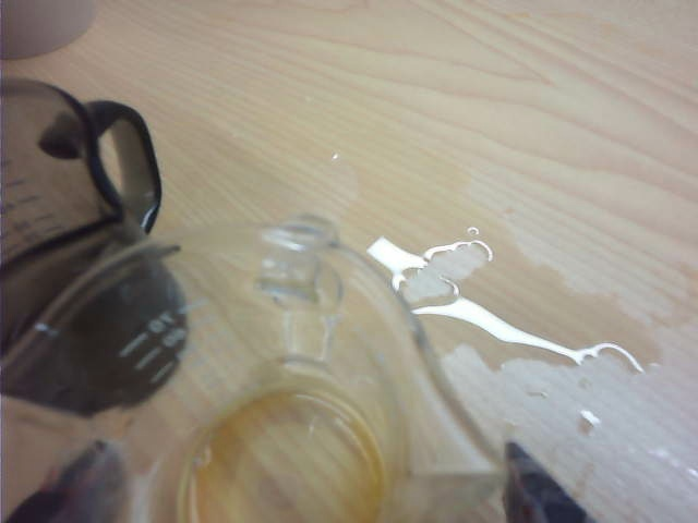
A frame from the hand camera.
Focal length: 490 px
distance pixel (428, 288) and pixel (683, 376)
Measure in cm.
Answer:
6.7 cm
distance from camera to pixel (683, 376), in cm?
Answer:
12.4 cm
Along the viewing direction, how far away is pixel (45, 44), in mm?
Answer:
214 mm
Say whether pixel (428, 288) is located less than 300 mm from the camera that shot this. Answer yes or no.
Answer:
Yes
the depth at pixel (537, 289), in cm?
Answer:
13.9 cm
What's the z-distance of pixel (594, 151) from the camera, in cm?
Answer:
16.7 cm
